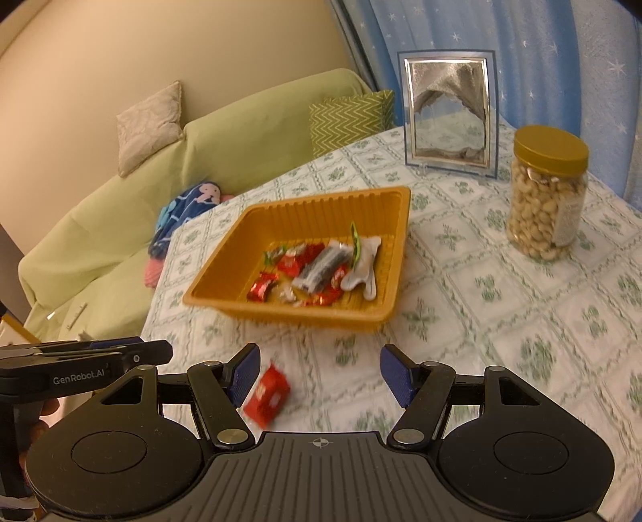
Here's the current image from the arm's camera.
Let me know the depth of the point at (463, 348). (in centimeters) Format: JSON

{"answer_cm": 26.4}

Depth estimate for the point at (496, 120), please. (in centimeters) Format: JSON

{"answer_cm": 36.4}

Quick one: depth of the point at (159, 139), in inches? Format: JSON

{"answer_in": 48.4}

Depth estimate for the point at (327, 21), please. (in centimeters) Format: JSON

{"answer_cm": 122.5}

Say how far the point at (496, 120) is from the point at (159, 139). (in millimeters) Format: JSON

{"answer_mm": 1451}

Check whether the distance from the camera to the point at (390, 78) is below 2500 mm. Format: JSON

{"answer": true}

